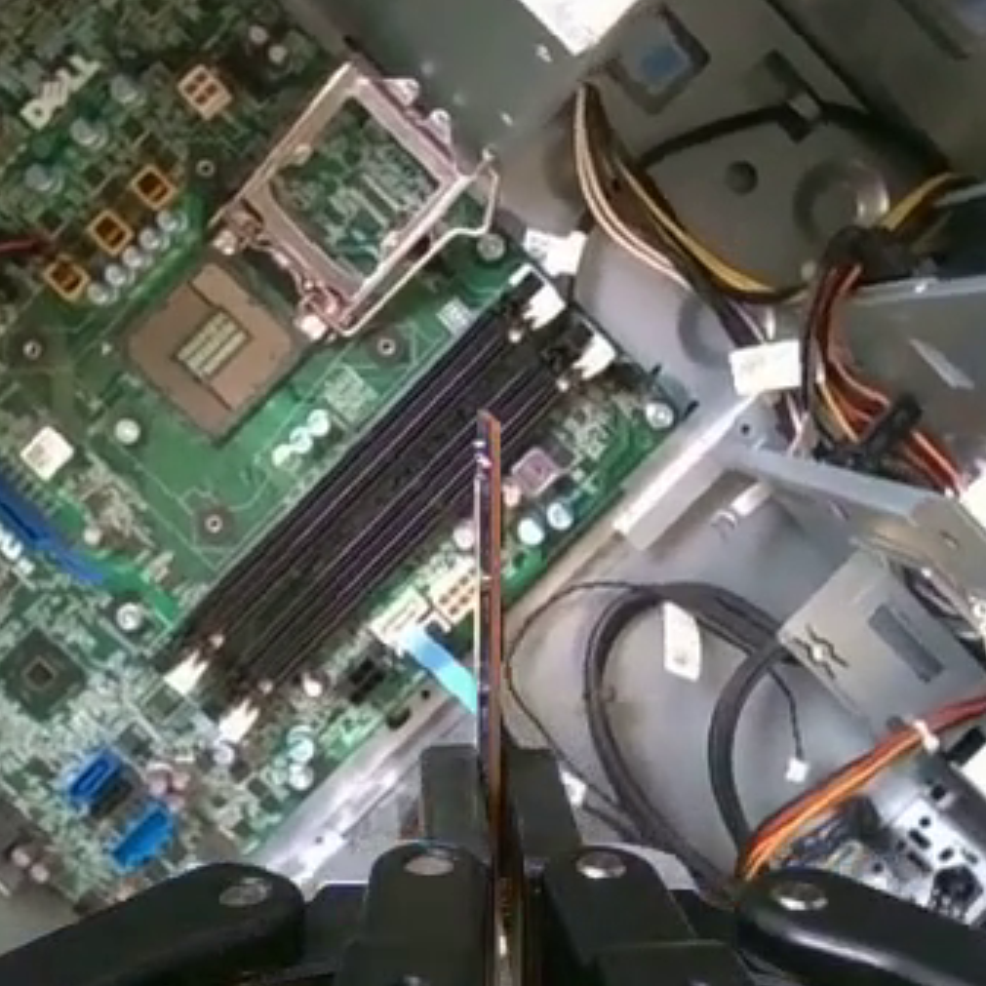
the square processor socket at <209, 346> est. width (centimeters):
4
the motherboard at <71, 434> range from camera (centimeters):
35
3D distance between the square processor socket at <209, 346> and the motherboard at <71, 434> (centimeters):
5
viewer distance to the square processor socket at <209, 346> (centimeters):
34
